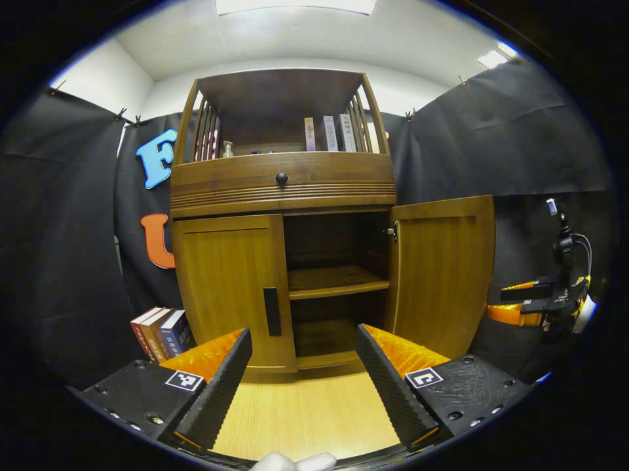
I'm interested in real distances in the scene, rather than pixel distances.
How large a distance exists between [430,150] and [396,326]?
3.614ft

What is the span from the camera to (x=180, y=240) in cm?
40.4

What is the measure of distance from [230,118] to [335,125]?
0.44 metres

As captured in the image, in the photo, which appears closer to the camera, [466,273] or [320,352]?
[466,273]

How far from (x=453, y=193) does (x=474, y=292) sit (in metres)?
0.89

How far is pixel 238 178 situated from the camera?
422mm

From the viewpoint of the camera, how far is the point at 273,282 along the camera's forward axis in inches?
17.35

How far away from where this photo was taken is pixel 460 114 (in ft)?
2.30

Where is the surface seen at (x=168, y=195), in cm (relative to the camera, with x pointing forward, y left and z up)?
(78.6, 67.8, 21.7)

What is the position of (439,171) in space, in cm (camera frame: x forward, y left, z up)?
(96.6, -70.0, 40.7)

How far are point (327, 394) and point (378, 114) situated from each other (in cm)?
90.9

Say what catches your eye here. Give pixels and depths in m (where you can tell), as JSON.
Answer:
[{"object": "shoe cabinet", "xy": [282, 216], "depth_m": 0.441}, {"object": "table", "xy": [310, 413]}]

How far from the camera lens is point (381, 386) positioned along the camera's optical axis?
0.272 ft

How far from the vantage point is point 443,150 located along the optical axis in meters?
0.90

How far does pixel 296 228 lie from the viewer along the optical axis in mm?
787

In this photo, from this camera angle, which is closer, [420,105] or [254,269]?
[254,269]

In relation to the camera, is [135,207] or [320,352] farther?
[135,207]

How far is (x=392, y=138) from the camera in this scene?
42.24 inches
